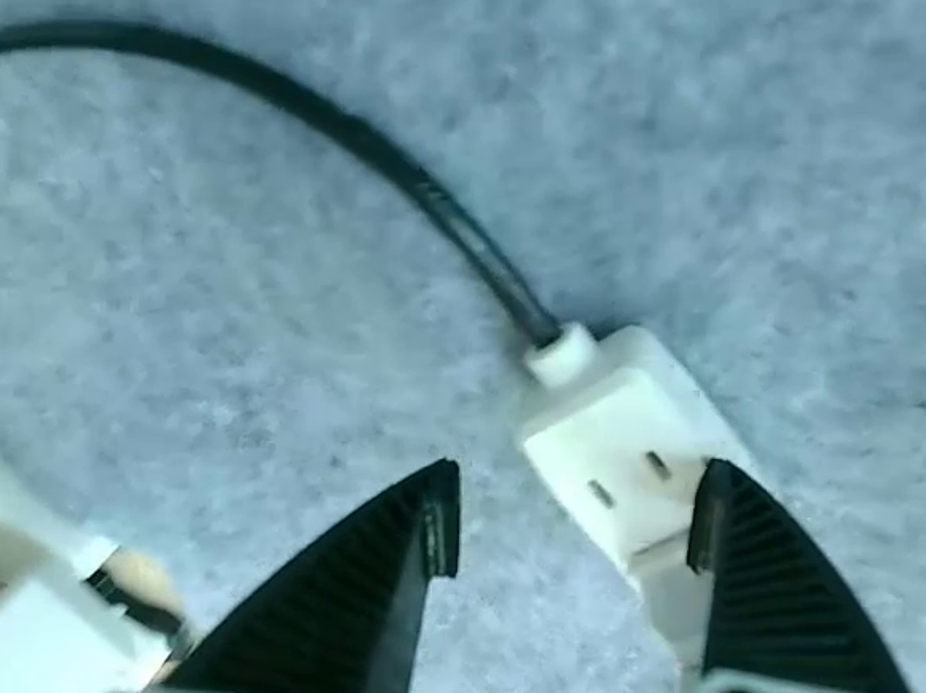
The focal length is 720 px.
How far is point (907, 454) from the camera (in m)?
0.127
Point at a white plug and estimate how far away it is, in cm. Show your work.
Pixel: (620, 434)
Edges: (583, 529), (724, 421)
Size in pixels = √((724 - 583)² + (529 - 421)²) = 178 px
Real size ≈ 3.1 cm
Depth = focal length × real size / size in pixels = 720 × 3.1 / 178 = 12.5 cm
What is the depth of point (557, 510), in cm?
15.3
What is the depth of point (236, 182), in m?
0.127
